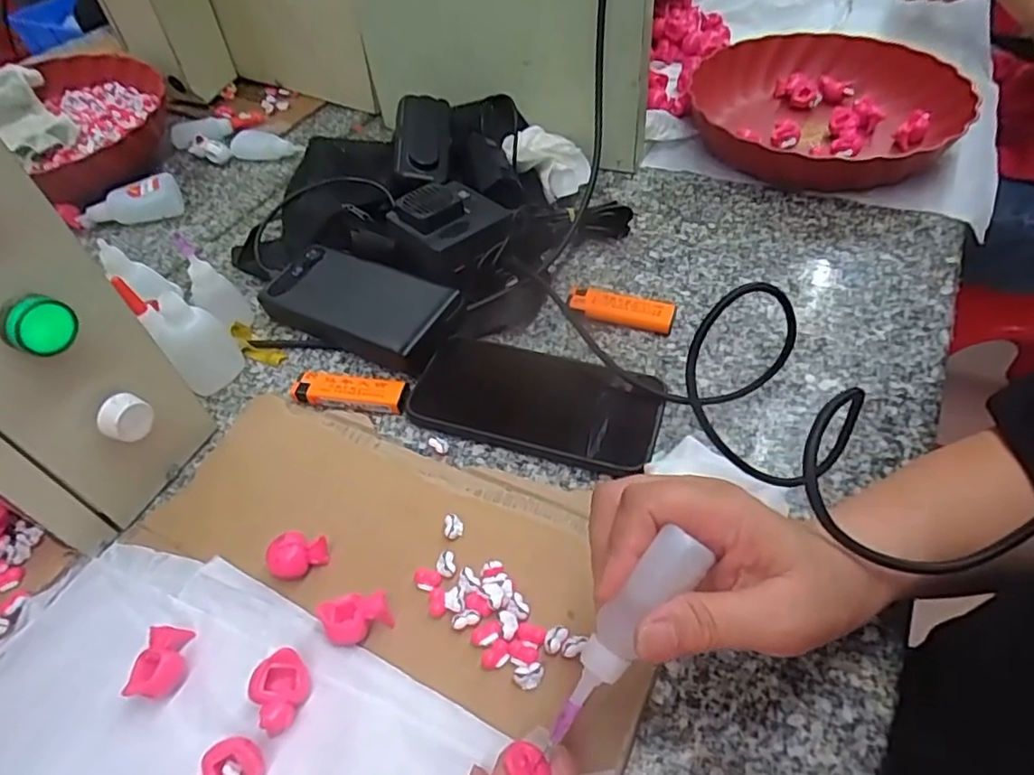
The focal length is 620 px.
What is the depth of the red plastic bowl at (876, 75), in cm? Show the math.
Opposite edges: (691, 108), (979, 108)
Physical size ≈ 27.8 cm
Size in the image = 979 - 691 = 288 px
Distance from the camera = focal length · physical size / size in the image = 620 · 27.8 / 288 = 59.8 cm
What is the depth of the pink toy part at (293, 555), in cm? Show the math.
Opposite edges: (265, 556), (329, 556)
Physical size ≈ 3.5 cm
Size in the image = 329 - 265 = 64 px
Distance from the camera = focal length · physical size / size in the image = 620 · 3.5 / 64 = 33.9 cm
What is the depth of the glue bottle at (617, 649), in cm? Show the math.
Opposite edges: (700, 543), (548, 747)
Physical size ≈ 9.6 cm
Size in the image = √((700 - 548)² + (747 - 543)²) = 254 px
Distance from the camera = focal length · physical size / size in the image = 620 · 9.6 / 254 = 23.4 cm
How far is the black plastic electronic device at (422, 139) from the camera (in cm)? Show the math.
Opposite edges: (425, 96), (421, 182)
Physical size ≈ 7.7 cm
Size in the image = √((425 - 421)² + (182 - 96)²) = 86 px
Distance from the camera = focal length · physical size / size in the image = 620 · 7.7 / 86 = 55.5 cm
